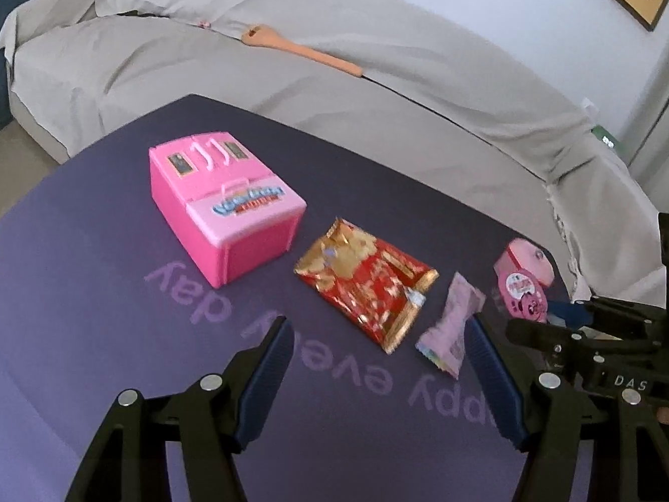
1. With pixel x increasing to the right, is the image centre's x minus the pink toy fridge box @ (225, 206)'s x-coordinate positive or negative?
Positive
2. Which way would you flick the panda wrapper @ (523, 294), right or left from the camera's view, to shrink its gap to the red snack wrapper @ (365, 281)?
Left
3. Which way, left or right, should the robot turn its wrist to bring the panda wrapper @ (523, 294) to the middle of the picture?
Right
